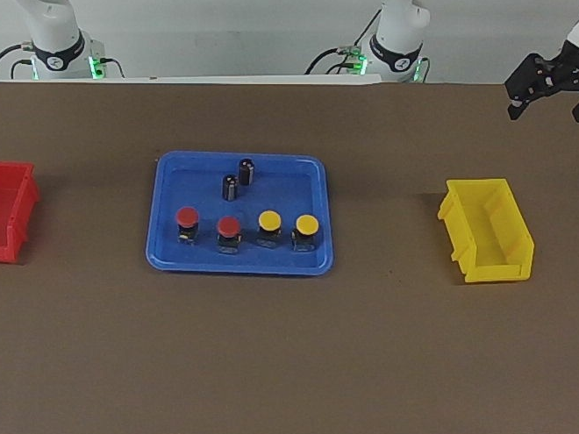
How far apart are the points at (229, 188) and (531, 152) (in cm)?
65.2
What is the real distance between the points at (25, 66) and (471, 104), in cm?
108.1
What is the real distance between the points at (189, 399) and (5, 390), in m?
0.287
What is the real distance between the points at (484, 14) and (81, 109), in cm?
145.5
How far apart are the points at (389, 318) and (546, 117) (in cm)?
64.1
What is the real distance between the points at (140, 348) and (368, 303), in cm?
39.7
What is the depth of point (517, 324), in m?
0.917
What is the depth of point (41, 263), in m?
0.969
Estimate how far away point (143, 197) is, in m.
1.056
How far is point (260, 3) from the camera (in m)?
1.814
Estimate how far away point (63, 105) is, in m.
1.199
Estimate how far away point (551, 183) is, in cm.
109.3
